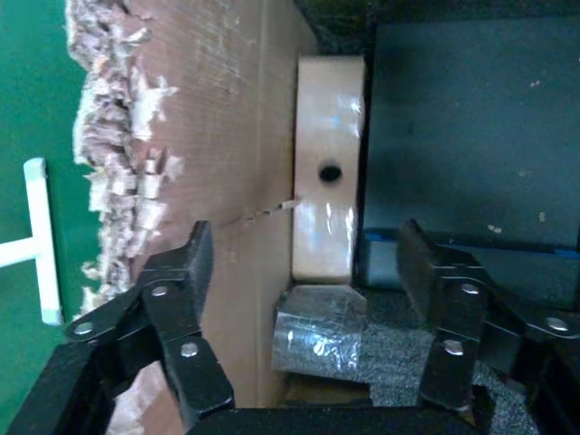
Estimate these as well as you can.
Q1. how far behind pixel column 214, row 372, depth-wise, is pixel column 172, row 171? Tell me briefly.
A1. In this image, pixel column 172, row 171 is behind pixel column 214, row 372 by roughly 7.1 centimetres.

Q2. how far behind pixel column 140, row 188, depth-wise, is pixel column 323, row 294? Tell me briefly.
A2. In this image, pixel column 323, row 294 is behind pixel column 140, row 188 by roughly 18.0 centimetres.

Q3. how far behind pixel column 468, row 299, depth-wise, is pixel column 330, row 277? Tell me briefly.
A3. In this image, pixel column 330, row 277 is behind pixel column 468, row 299 by roughly 22.4 centimetres.

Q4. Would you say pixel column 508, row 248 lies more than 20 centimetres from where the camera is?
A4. Yep.

